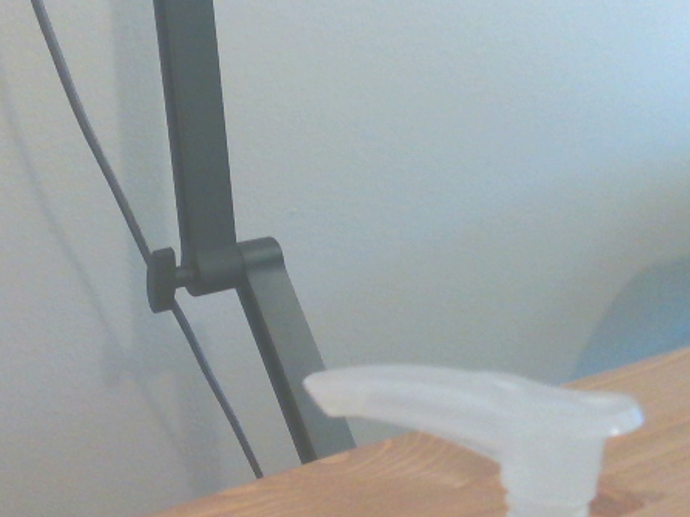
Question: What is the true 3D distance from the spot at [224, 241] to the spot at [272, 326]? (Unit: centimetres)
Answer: 5.6 cm.

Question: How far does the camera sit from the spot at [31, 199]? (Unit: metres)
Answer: 0.642 m.

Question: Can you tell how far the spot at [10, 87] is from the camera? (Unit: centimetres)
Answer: 60.7 cm.

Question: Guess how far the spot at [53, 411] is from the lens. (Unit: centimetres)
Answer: 71.4 cm.

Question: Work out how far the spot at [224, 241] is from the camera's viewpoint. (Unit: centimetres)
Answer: 52.5 cm.

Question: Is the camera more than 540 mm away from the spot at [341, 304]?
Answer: Yes.

